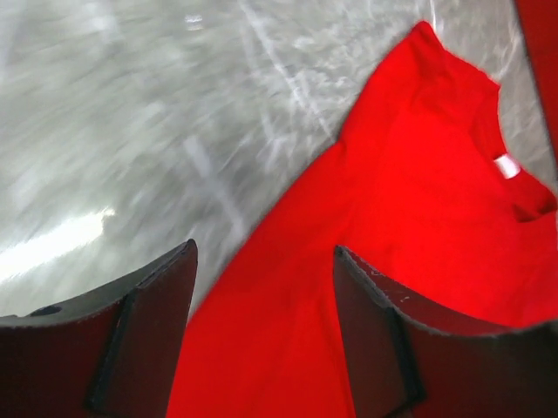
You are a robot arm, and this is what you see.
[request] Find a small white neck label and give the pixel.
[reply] <506, 165>
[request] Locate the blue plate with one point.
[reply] There isn't a blue plate in this view.
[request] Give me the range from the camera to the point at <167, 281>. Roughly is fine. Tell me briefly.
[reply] The point at <167, 281> is at a depth of 11 cm.
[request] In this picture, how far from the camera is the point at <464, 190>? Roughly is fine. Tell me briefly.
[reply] From where the picture was taken, the point at <464, 190> is about 35 cm away.
